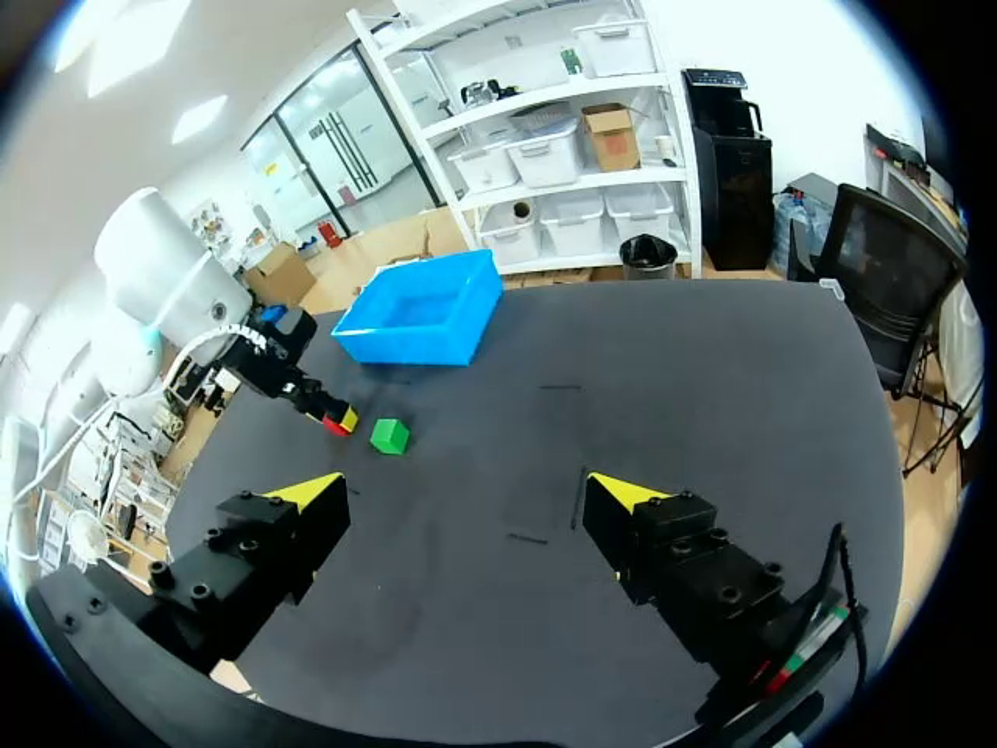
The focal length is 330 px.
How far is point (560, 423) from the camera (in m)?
0.312
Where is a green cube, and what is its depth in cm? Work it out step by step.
Pixel: (390, 435)
Endpoints: (369, 437), (410, 437)
Span in the image = 410 - 369 = 41 px
Actual span ≈ 4.7 cm
Depth = focal length · actual span / span in the image = 330 · 4.7 / 41 = 37.8 cm
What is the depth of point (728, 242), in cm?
116.8
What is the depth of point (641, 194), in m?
1.291
